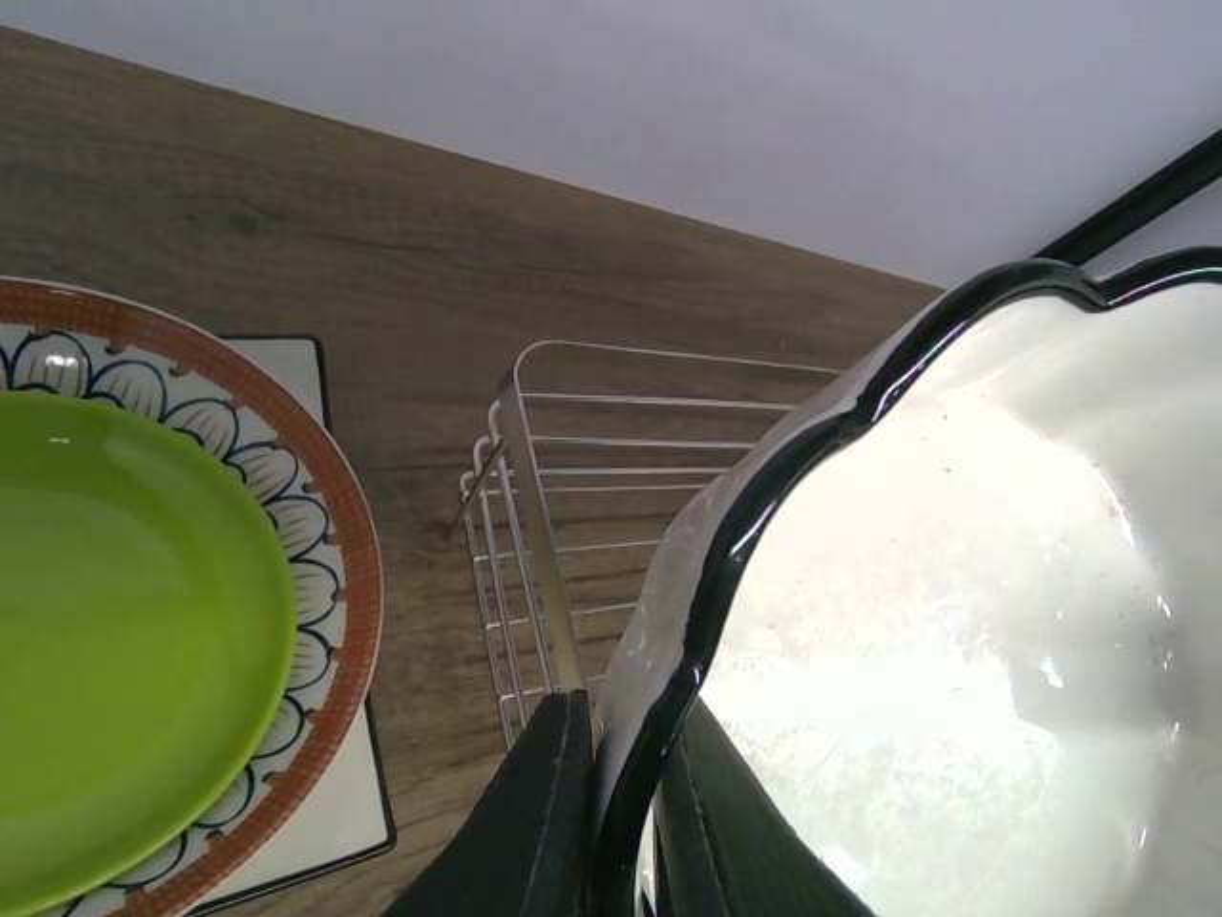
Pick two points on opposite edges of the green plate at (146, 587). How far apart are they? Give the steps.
True size ≈ 13.6 cm
Edge pixels: (147, 421), (147, 856)
Size in pixels = 856 - 421 = 435 px
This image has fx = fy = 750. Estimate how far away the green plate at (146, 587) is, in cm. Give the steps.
Distance = focal length · true size / size in pixels = 750 · 13.6 / 435 = 23.4 cm
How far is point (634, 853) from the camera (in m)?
0.07
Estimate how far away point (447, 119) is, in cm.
45.5
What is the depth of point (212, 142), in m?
0.38
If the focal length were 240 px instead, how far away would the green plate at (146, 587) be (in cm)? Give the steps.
Distance = focal length · true size / size in pixels = 240 · 13.6 / 435 = 7.5 cm
